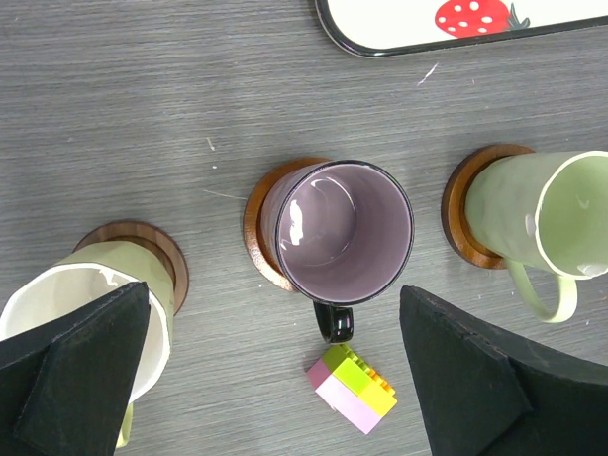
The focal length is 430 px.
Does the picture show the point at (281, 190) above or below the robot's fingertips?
In the picture, the point at (281, 190) is above the robot's fingertips.
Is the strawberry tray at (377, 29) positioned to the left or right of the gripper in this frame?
With respect to the fingers, the strawberry tray at (377, 29) is located on the right.
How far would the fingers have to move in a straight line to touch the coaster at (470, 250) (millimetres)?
The coaster at (470, 250) sits 279 millimetres from the gripper's fingertips.
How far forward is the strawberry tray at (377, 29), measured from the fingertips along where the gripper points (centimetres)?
The fingertips would draw even with the strawberry tray at (377, 29) after a forward move of 25.2 centimetres.
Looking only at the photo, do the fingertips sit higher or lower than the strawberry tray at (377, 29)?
The fingertips are lower in the photo.
